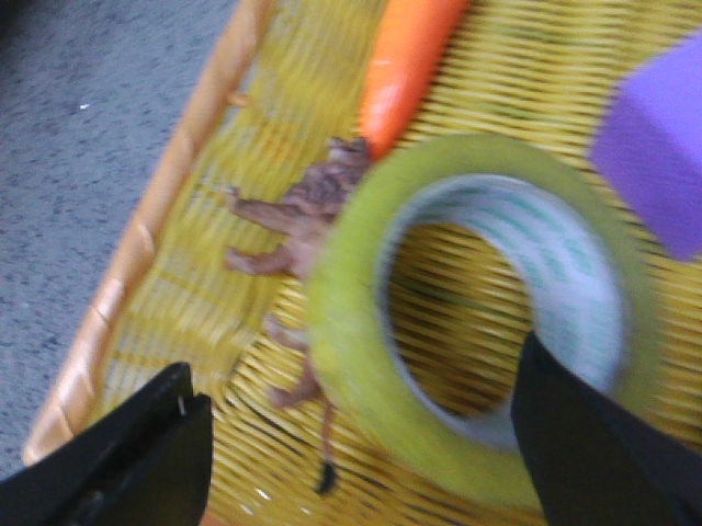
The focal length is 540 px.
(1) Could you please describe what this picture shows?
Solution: A roll of yellowish-green tape rests partly over a brown toy animal in a yellow woven tray, with an orange object and a purple block nearby and dark gripper fingers at the bottom edge.
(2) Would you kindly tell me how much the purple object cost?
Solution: Sorry, the photo can't show that.
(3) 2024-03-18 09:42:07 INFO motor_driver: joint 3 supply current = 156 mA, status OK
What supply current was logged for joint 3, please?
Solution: 156 mA
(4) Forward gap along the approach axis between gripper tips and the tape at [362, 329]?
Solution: 1.7 inches
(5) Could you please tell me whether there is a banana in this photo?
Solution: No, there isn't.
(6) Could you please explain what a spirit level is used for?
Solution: It is used to check whether a surface is perfectly horizontal or vertical.
